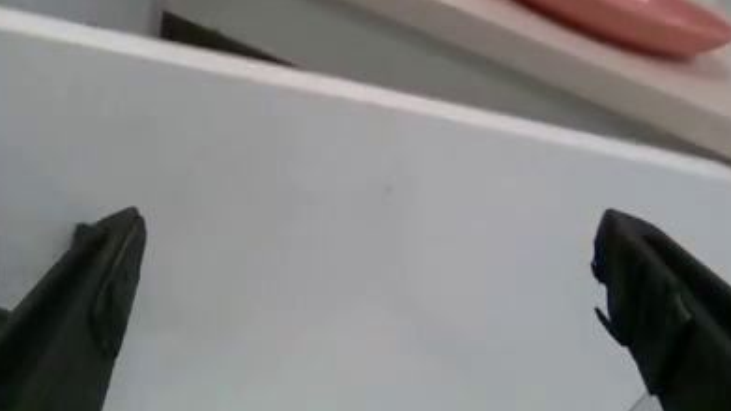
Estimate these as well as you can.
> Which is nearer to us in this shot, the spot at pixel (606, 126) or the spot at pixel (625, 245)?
I'd say the spot at pixel (625, 245).
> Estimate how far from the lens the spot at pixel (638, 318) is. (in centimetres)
That's 10.9 cm.
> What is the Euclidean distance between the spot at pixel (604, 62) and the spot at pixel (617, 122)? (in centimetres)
Just about 3.1 cm.
